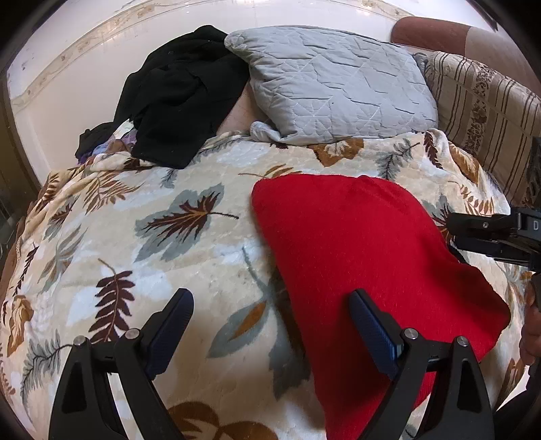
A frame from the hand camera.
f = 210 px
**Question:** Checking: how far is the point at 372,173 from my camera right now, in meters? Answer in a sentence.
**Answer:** Seen from the camera, the point at 372,173 lies at a depth of 0.322m.

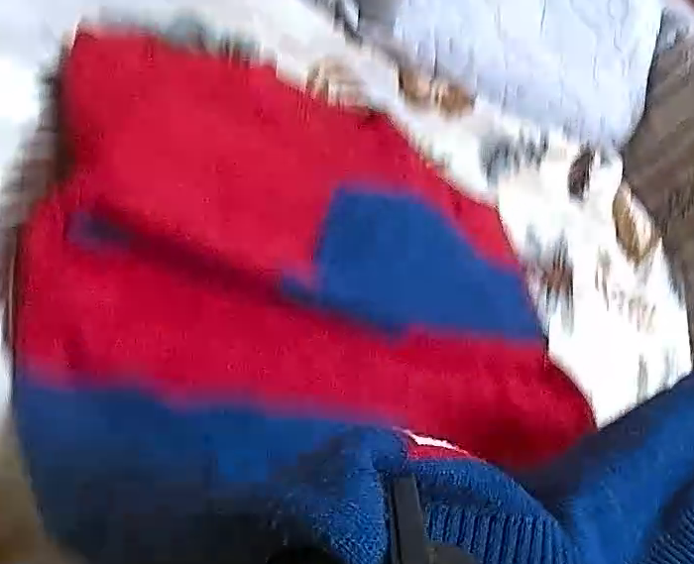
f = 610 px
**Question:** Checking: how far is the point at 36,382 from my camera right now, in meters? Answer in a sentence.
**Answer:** Seen from the camera, the point at 36,382 lies at a depth of 0.209m.

